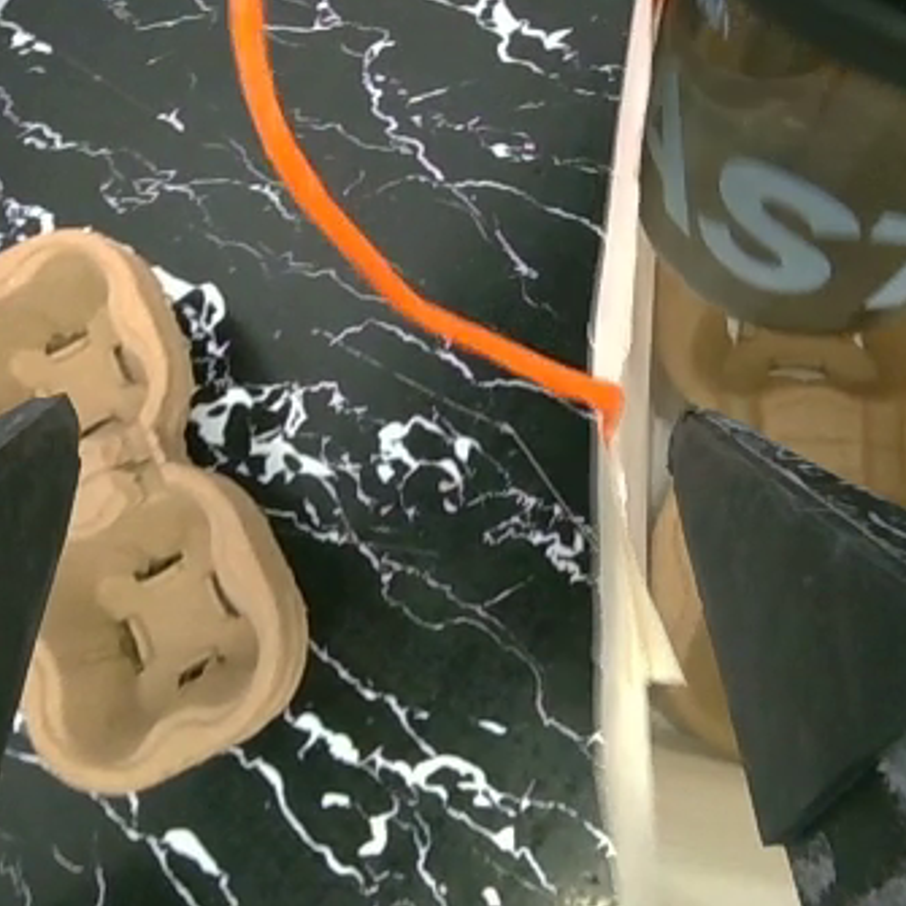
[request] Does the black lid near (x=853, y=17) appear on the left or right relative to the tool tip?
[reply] Right, that's it.
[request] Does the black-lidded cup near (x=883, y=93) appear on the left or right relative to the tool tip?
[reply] Right, that's it.
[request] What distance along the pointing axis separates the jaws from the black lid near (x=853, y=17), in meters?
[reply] Roughly 0.028 m.
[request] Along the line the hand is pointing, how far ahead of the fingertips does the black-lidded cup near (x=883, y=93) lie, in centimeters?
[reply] 2.5 cm from the fingertips.
